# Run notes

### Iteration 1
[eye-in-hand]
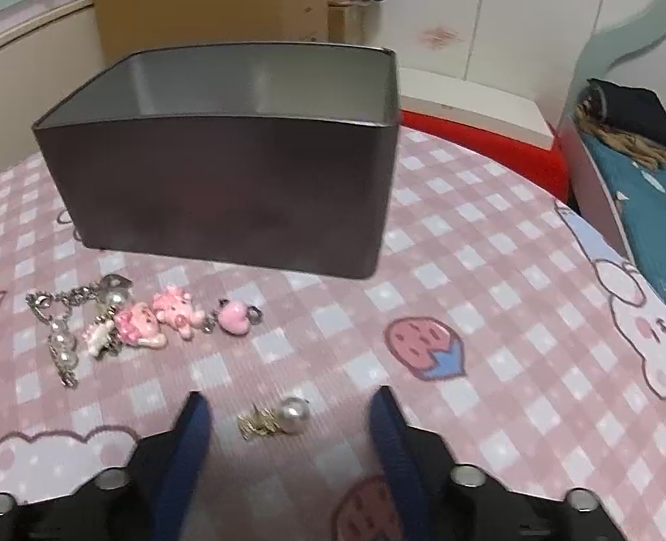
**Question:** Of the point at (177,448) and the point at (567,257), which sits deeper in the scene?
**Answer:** point at (567,257)


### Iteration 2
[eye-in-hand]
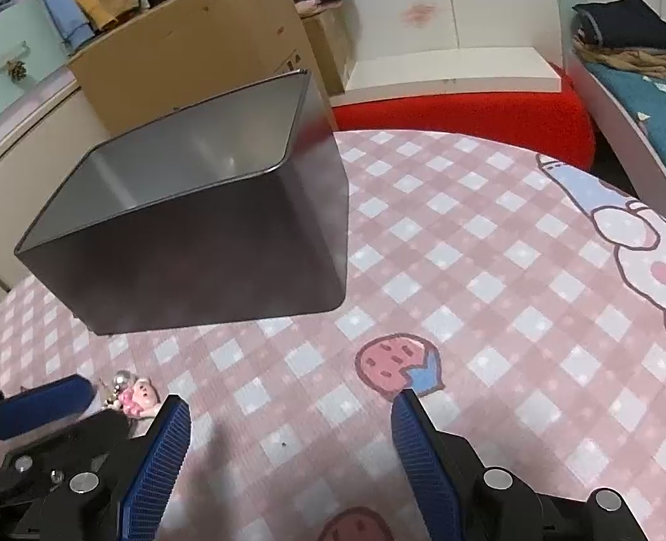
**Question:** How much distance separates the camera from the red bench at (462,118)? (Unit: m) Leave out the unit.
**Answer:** 1.04

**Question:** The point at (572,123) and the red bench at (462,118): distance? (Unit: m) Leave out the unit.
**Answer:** 0.34

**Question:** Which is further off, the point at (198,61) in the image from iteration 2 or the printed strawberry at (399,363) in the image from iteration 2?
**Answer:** point at (198,61) in the image from iteration 2

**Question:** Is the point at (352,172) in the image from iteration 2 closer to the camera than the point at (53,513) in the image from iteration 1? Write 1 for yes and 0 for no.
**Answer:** 0


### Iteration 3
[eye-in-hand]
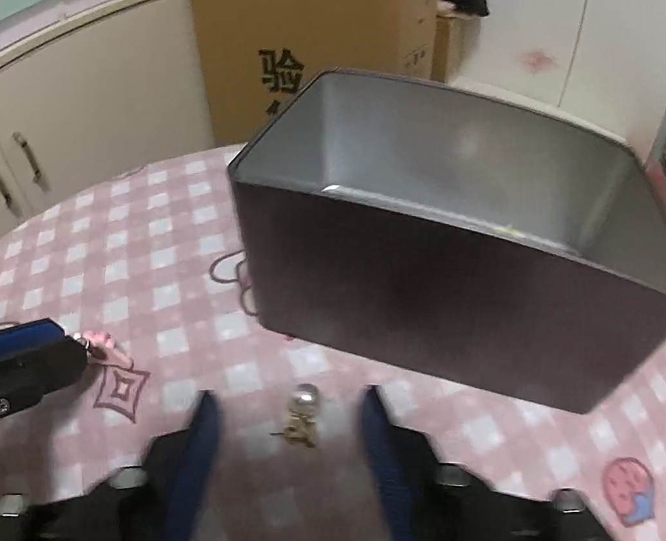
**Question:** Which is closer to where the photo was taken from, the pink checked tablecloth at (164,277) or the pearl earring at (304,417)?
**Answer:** pearl earring

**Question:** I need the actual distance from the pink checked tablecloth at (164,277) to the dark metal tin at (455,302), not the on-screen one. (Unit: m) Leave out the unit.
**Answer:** 0.12


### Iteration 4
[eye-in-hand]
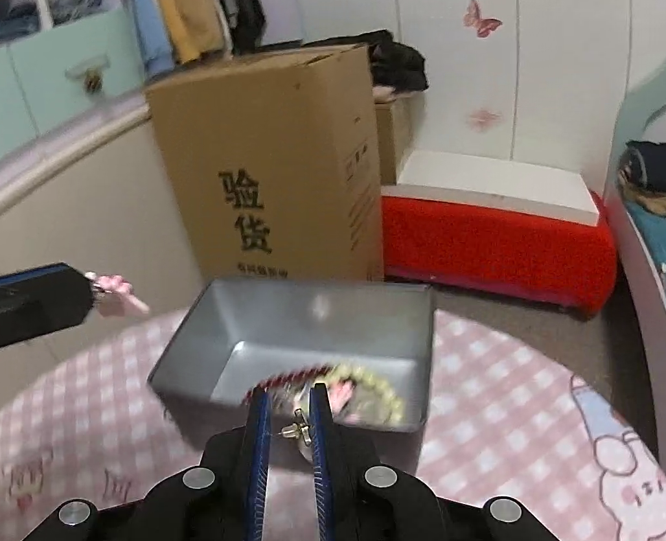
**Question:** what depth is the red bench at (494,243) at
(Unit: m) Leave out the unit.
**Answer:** 1.15

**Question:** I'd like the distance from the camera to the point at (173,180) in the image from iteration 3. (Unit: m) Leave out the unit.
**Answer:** 0.22

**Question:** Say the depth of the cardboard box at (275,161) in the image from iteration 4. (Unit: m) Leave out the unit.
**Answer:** 0.81


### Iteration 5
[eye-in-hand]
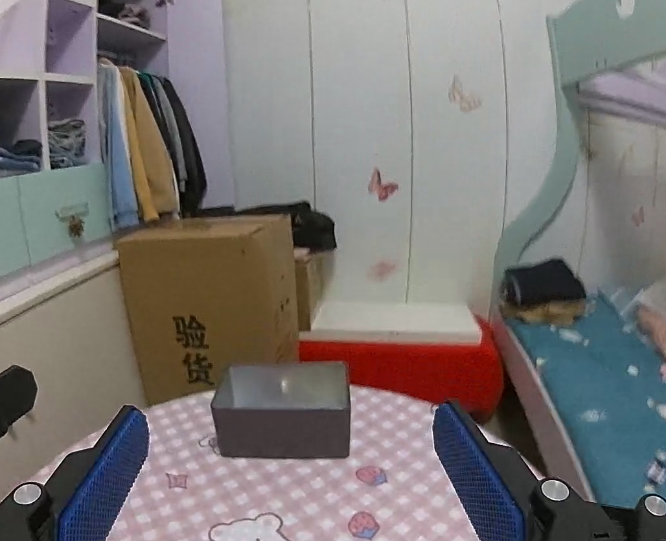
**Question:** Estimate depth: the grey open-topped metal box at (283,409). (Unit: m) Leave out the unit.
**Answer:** 0.38

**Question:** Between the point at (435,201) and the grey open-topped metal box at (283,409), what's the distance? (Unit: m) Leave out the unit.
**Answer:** 1.39

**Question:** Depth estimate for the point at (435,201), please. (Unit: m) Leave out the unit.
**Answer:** 1.61

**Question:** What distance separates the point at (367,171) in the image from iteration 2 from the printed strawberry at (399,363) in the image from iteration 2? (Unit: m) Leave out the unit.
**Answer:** 0.12

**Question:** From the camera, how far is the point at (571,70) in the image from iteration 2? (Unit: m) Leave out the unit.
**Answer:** 1.04

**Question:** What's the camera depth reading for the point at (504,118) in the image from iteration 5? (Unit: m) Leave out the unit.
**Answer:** 1.47

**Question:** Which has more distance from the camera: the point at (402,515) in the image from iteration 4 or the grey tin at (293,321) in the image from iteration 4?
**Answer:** grey tin at (293,321) in the image from iteration 4

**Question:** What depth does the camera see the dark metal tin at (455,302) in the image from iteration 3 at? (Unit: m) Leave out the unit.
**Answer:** 0.11

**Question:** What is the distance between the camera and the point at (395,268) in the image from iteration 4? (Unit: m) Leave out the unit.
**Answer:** 1.33

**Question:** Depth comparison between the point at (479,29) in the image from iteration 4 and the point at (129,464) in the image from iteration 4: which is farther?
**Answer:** point at (479,29) in the image from iteration 4

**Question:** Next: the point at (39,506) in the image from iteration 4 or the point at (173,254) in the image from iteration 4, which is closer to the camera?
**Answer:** point at (39,506) in the image from iteration 4

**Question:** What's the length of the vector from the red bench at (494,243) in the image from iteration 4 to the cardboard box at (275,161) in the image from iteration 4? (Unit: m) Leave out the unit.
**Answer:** 0.71

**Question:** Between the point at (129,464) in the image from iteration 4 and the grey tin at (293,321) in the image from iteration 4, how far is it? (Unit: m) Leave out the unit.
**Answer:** 0.15

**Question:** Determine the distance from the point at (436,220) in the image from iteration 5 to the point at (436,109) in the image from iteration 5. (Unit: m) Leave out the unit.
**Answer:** 0.46

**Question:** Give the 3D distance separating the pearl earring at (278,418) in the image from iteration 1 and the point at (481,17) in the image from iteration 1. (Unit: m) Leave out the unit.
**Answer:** 1.42

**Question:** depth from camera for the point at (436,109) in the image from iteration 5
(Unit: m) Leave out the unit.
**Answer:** 1.51

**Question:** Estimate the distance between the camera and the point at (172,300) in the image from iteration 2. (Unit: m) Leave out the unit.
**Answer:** 0.16

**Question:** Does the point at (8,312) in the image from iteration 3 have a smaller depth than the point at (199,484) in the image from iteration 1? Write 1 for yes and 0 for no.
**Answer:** 0

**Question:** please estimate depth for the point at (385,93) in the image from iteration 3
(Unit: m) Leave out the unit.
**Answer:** 0.16

